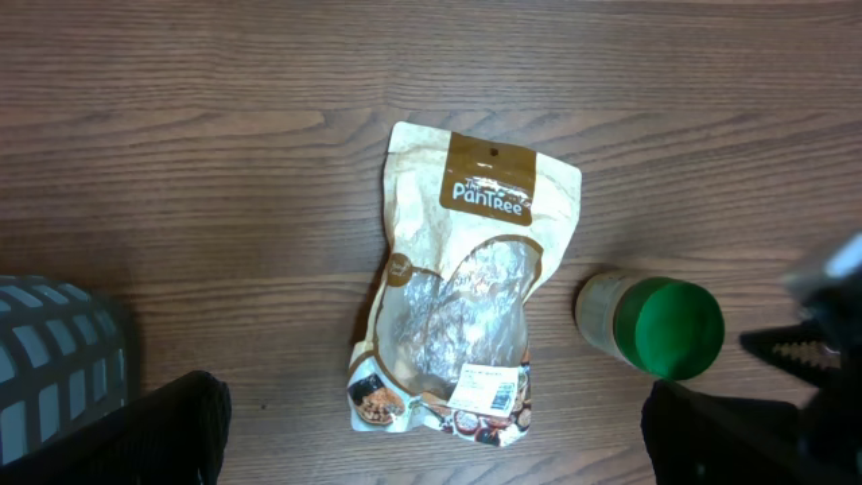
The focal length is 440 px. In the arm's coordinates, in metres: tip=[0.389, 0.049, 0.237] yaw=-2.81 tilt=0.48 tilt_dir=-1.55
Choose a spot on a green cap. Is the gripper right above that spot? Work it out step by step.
Green cap: pixel (668, 322)
Spot straight below the gripper: (384, 290)
Gap right in the picture ≈ 0.175 m
Gap up in the picture ≈ -0.016 m
Picture right, in the arm's axes = (cos(yaw), sin(yaw)) = (cos(-2.81), sin(-2.81)) = (-0.946, -0.326)
Picture up, in the arm's axes = (-sin(yaw), cos(yaw)) = (0.326, -0.946)
Move = gap right × picture right + gap up × picture up = 0.175 × (-0.946, -0.326) + (-0.016) × (0.326, -0.946) = (-0.171, -0.042) m
Target = tip + move = (0.389, 0.049) + (-0.171, -0.042) = (0.218, 0.007) m
Length of the move = √((-0.171)² + (-0.042)²) = 0.176 m
Lined up (within 0.02 m)? 0.176 ≥ 0.02, so no
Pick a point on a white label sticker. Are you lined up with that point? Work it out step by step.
White label sticker: pixel (486, 390)
Spot straight below the gripper: (384, 290)
Gap right in the picture ≈ 0.073 m
Gap up in the picture ≈ -0.072 m
Picture right, in the arm's axes = (cos(yaw), sin(yaw)) = (cos(-2.81), sin(-2.81)) = (-0.946, -0.326)
Picture up, in the arm's axes = (-sin(yaw), cos(yaw)) = (0.326, -0.946)
Move = gap right × picture right + gap up × picture up = 0.073 × (-0.946, -0.326) + (-0.072) × (0.326, -0.946) = (-0.093, 0.044) m
Target = tip + move = (0.389, 0.049) + (-0.093, 0.044) = (0.296, 0.093) m
Length of the move = √((-0.093)² + 0.044²) = 0.103 m
Lined up (within 0.02 m)? 0.103 ≥ 0.02, so no
